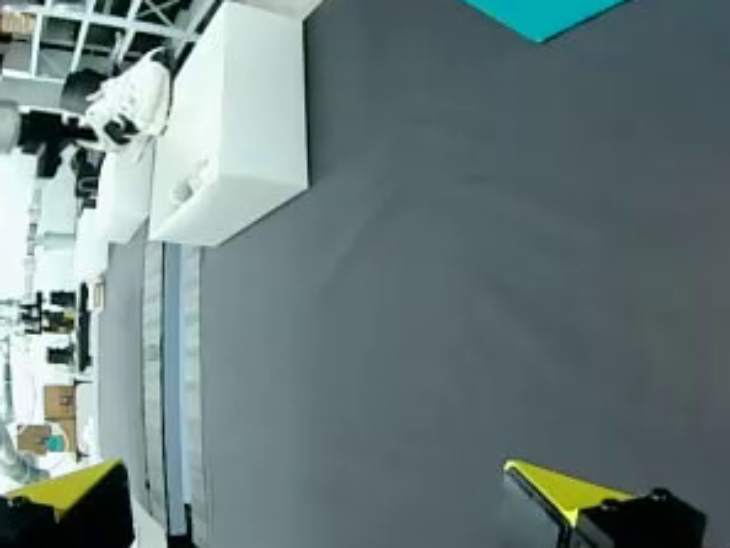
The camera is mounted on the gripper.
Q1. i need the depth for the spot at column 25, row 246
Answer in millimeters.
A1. 3454 mm from the camera.

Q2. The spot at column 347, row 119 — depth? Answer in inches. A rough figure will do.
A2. The spot at column 347, row 119 sits about 26 in away.

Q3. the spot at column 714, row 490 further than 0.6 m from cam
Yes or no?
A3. no

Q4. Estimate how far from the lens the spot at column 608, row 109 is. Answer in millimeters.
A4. The camera is 364 mm from the spot at column 608, row 109.

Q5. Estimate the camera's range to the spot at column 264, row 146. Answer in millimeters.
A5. 695 mm, roughly.

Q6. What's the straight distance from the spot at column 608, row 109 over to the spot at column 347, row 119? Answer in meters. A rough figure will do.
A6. Somewhere around 0.38 m.

